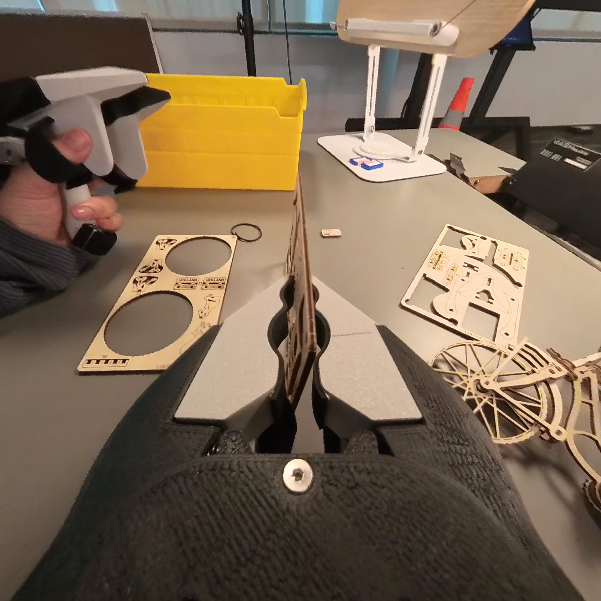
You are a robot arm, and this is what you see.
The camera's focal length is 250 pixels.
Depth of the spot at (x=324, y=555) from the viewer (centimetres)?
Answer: 4.1 cm.
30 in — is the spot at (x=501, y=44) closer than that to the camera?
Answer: No.
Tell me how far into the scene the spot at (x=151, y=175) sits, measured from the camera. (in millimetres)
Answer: 353 mm.
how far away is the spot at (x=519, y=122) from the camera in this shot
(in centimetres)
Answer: 149.2 cm.
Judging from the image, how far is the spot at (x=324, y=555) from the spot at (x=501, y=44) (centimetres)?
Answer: 171.6 cm.
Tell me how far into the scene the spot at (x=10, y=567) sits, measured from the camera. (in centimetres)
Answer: 11.5 cm.
